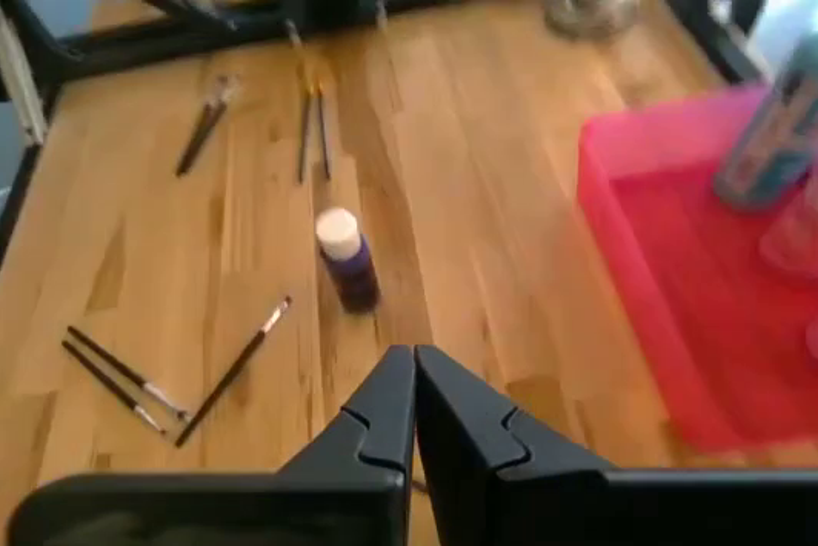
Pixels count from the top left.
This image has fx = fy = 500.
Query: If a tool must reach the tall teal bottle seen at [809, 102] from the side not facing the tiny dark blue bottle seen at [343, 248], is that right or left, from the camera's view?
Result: right
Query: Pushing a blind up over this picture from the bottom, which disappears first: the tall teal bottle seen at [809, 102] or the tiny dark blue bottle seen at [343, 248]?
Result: the tiny dark blue bottle
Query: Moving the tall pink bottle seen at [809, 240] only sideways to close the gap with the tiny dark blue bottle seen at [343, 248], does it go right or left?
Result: left
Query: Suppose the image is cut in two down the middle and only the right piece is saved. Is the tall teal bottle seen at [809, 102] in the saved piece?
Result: yes
